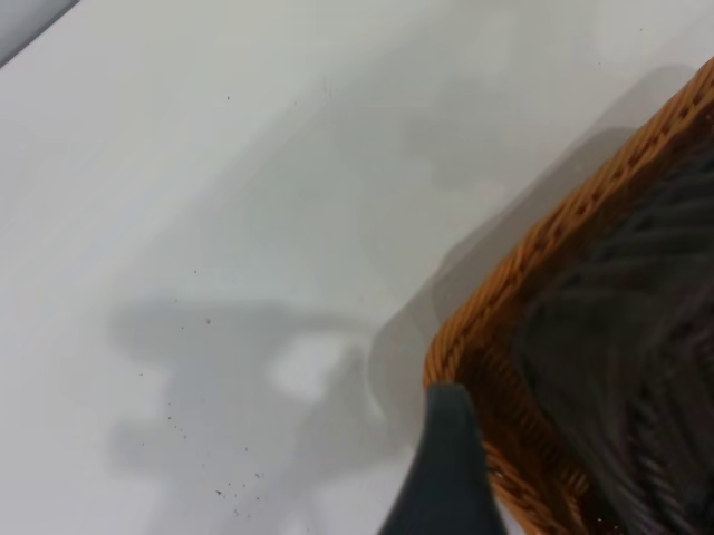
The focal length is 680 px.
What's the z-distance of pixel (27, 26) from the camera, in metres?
Approximately 0.404 metres.
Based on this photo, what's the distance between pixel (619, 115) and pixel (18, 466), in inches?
Around 16.0 inches, point to point.
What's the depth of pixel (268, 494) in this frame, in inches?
Estimated at 15.1 inches.
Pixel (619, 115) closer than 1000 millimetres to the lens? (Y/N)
Y
